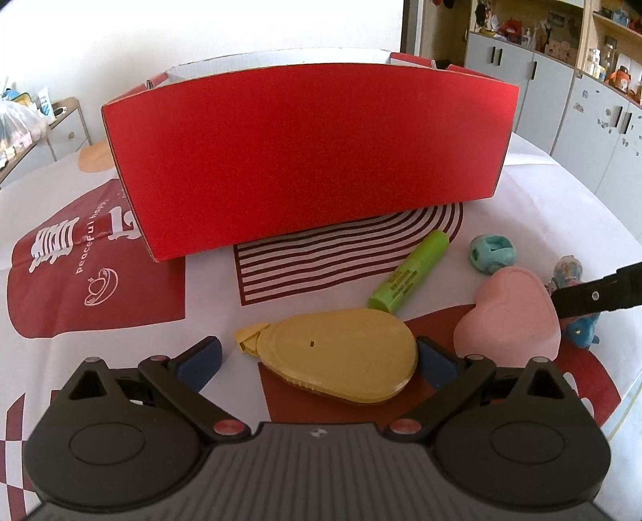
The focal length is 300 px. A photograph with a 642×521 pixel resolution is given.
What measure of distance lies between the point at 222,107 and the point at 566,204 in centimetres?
36.4

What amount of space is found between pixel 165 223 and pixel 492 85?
0.23m

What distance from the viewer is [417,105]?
15.2 cm

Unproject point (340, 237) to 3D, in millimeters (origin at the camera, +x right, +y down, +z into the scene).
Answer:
(16, -21, 213)

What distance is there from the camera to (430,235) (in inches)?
7.81

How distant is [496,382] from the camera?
0.261ft

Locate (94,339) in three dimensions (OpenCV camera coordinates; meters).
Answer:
(-0.140, 0.046, 0.147)

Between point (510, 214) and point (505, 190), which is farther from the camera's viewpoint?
point (505, 190)

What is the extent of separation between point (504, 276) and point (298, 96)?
0.492ft

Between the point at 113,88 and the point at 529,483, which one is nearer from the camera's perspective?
the point at 529,483

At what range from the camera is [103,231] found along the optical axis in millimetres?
214

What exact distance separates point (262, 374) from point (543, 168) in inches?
16.64

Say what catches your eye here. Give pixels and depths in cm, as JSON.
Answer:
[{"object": "tabletop", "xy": [209, 297], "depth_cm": 17.8}, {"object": "red box", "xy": [305, 156], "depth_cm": 15.8}, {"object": "yellow case", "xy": [341, 357], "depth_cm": 13.5}]

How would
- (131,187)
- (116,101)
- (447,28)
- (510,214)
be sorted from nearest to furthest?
1. (116,101)
2. (131,187)
3. (510,214)
4. (447,28)

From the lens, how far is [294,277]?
0.619 ft

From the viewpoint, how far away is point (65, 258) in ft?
0.63

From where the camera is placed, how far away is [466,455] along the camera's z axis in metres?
0.05

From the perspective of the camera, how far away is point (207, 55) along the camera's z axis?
2.641ft
